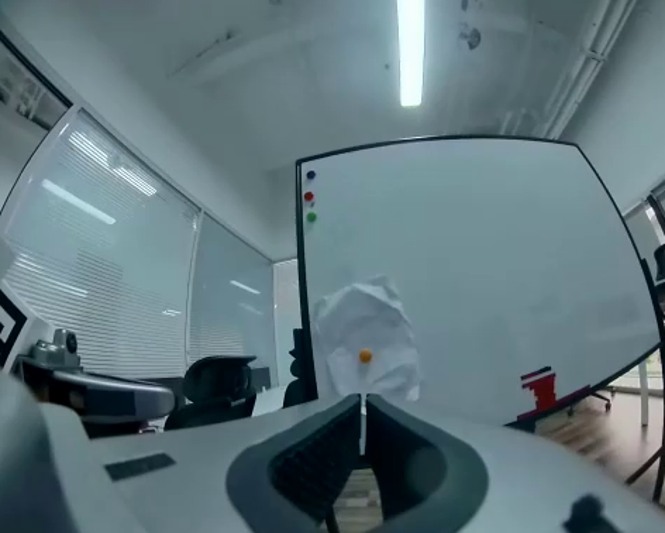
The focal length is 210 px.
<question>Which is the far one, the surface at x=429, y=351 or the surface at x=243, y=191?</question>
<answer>surface at x=243, y=191</answer>
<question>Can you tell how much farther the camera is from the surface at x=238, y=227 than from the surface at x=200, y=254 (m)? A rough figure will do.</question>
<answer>0.6</answer>
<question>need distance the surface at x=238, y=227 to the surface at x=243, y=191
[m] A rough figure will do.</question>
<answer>0.5</answer>
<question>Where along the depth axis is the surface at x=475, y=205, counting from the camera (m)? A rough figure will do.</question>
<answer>0.5</answer>
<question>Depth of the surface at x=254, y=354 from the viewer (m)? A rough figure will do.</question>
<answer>2.1</answer>
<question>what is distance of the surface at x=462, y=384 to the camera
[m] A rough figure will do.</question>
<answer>0.4</answer>
